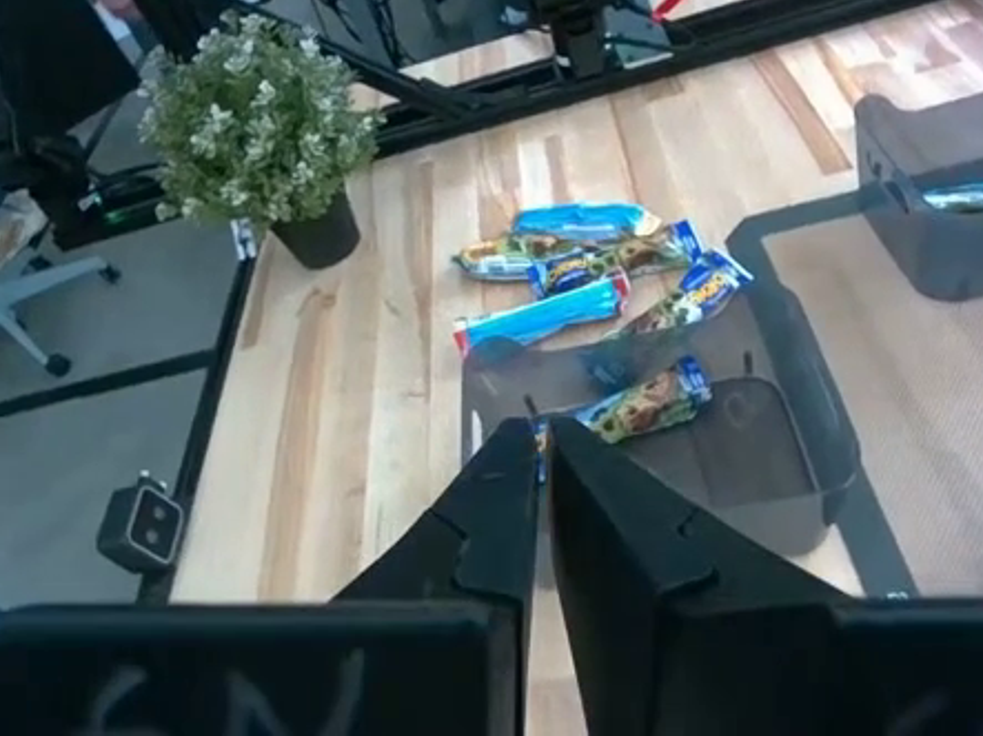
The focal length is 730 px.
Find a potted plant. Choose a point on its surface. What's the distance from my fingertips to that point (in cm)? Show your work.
Where the fingertips would meet: pixel (553, 453), depth ≈ 10.9 cm
Potted plant: pixel (254, 127), depth ≈ 52.8 cm
Forward = object depth − fingertip depth = 52.8 − 10.9 = 41.9 cm
Right of the fingertips ≈ -17.8 cm
Down from the fingertips ≈ -16.7 cm
Straight-line distance = √(forward² + right² + down²) = √(41.9² + (-17.8)² + (-16.7)²) = 48.5 cm
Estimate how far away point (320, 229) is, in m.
0.641
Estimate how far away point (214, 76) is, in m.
0.550
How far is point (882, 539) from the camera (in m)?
0.379
